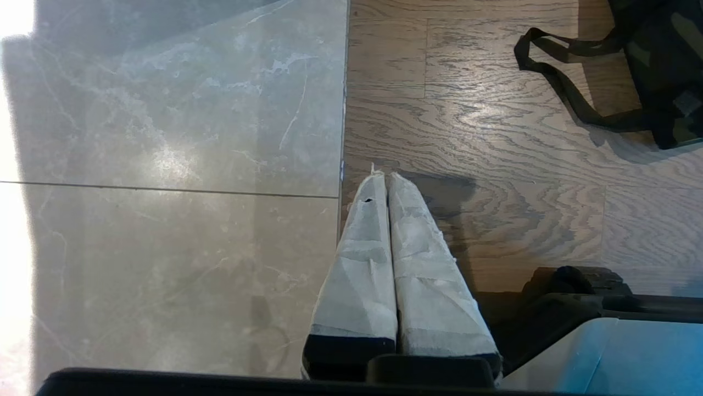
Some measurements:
Relative to the camera, the grey tile floor near (165, 164) sits at a depth of 0.560 meters.
Along the camera's viewing axis, pixel (574, 77) is 0.548 meters out.
Seen from the camera, pixel (230, 286) lies at a depth of 0.566 meters.
Between pixel (522, 139) and the grey tile floor near (165, 164), the distance is 0.575 meters.
